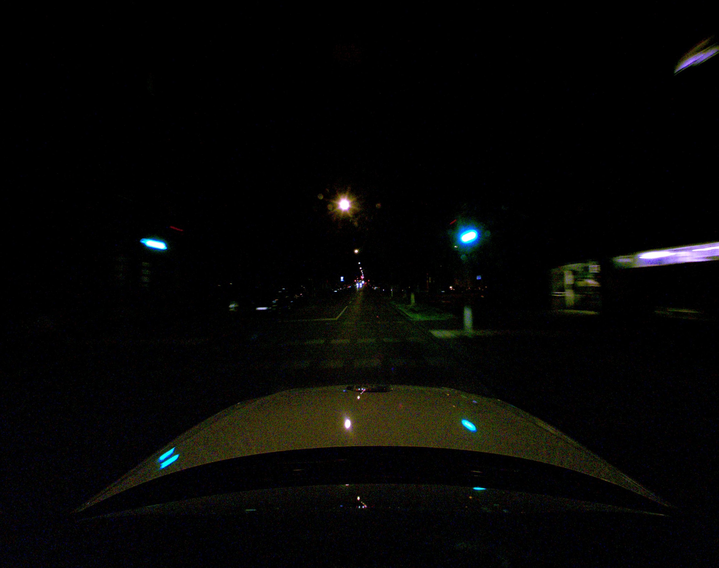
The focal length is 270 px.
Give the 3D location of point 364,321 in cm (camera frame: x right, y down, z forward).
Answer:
(1, 159, 1123)

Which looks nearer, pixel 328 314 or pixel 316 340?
pixel 316 340

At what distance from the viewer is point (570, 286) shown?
45.2ft

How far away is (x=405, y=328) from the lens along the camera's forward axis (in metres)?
9.14

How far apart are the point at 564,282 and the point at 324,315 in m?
12.4

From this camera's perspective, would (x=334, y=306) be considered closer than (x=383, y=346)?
No

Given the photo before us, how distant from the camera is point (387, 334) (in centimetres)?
806

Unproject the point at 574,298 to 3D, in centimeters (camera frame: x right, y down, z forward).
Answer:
(1133, 83, 1452)

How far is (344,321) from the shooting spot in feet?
37.3

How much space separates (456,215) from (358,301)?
18.0 meters

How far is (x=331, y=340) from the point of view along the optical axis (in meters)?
7.35

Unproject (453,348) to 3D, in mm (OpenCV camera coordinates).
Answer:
(2021, 1479, 6118)

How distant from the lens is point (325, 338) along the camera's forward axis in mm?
7668

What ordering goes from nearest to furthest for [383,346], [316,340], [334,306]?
[383,346]
[316,340]
[334,306]

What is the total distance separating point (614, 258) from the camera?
1059cm

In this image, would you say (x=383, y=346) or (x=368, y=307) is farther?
(x=368, y=307)

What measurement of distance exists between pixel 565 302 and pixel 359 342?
1227cm

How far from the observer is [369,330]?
8891 mm

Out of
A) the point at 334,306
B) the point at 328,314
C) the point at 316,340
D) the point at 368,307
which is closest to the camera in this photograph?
the point at 316,340

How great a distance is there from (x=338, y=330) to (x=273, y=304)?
6.66 m

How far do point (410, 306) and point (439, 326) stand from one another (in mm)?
7385

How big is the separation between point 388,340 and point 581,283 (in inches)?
539

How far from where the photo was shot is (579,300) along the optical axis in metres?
13.1
